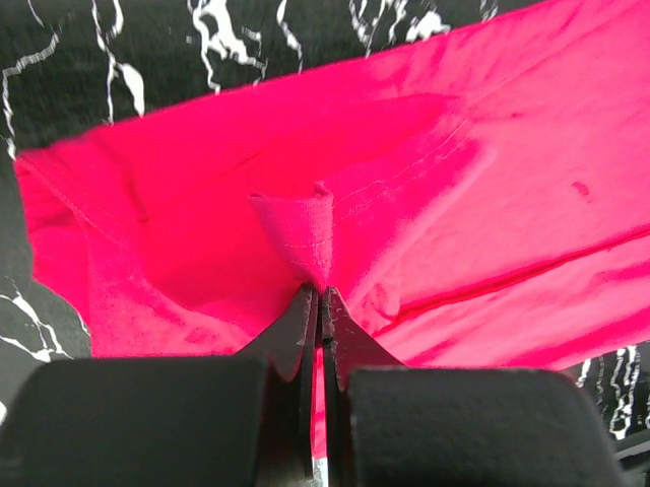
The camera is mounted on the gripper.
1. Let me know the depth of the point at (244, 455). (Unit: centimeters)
3.4
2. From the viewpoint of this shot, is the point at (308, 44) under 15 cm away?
no
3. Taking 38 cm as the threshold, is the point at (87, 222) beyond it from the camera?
no
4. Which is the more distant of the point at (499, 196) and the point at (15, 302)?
point at (499, 196)
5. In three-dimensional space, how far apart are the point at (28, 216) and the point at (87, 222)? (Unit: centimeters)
3.0
